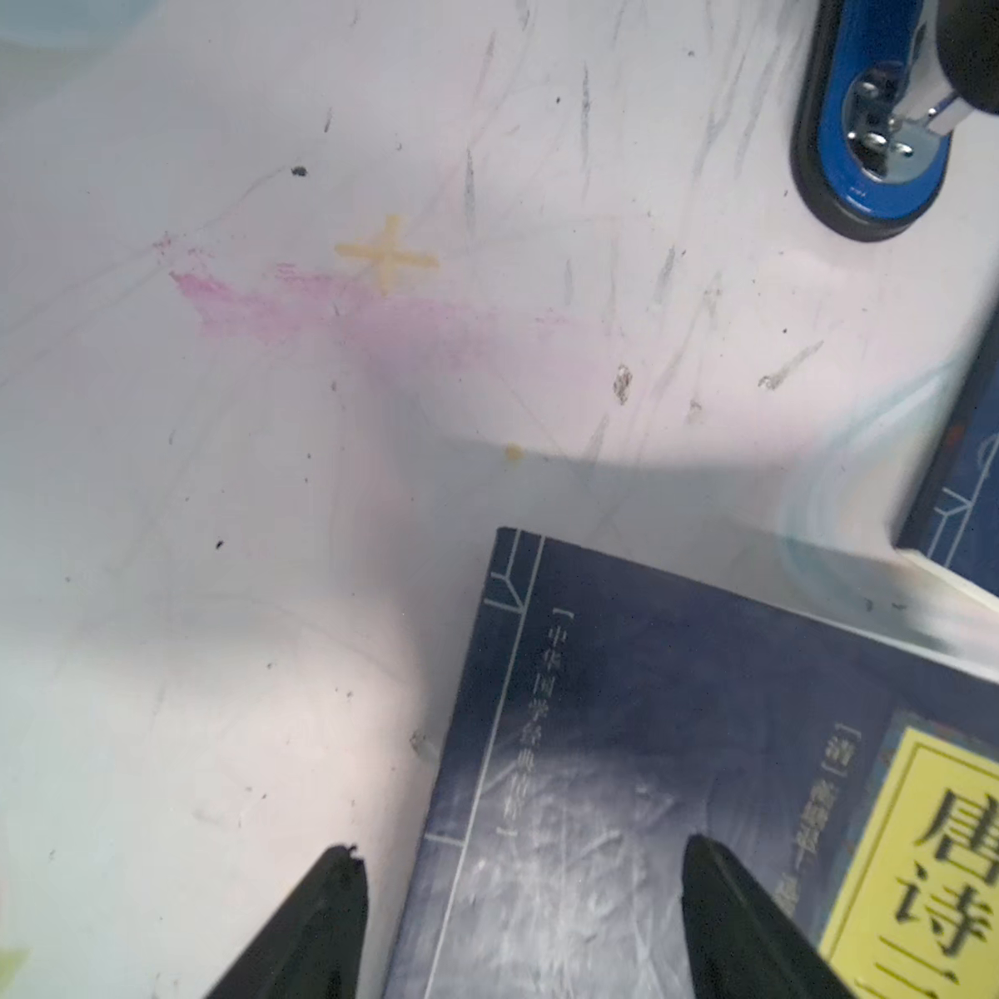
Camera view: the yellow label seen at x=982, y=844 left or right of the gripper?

right

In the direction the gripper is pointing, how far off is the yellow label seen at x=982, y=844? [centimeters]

1.1

